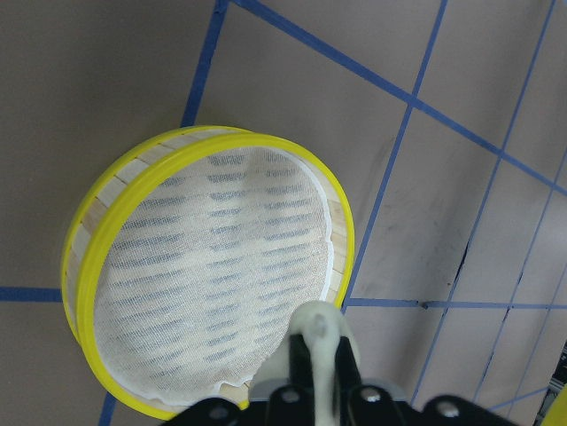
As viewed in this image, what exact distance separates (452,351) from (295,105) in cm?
52.5

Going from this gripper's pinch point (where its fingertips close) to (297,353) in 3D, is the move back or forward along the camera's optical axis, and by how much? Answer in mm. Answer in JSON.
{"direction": "back", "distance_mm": 18}

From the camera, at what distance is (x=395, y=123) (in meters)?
0.441

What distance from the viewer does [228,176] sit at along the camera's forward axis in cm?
29.8

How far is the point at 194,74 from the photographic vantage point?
297 mm

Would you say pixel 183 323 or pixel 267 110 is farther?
pixel 267 110

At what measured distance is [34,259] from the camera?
0.267 m

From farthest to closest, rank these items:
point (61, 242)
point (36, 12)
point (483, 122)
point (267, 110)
point (483, 122), point (267, 110), point (61, 242), point (36, 12)

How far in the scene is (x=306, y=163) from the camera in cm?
30.9

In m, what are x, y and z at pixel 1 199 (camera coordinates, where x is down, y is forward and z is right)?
(-0.008, 0.247, -0.173)

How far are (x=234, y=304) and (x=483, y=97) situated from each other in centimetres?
41.8

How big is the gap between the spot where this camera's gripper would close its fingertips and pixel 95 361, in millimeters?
153

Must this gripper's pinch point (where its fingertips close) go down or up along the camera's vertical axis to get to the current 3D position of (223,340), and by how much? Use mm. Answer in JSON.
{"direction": "down", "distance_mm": 46}

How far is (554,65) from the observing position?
0.620 meters

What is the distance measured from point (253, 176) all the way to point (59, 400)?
220mm

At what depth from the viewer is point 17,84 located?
0.237 metres

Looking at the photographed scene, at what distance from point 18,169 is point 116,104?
72mm

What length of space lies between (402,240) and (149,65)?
0.355 meters

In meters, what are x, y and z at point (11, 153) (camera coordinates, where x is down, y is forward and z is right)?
(-0.035, 0.244, -0.165)

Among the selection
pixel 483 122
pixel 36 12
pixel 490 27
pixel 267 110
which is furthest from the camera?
pixel 483 122

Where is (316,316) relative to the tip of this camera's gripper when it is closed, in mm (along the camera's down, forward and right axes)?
(-17, 4, 0)

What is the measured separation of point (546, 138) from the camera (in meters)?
0.672

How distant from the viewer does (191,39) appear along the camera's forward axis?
289mm

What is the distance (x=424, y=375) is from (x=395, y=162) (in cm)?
37.2

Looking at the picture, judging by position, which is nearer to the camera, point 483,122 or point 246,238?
point 246,238

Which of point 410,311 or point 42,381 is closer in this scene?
point 42,381

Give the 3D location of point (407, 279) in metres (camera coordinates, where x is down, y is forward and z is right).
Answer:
(0.087, 0.536, 0.157)
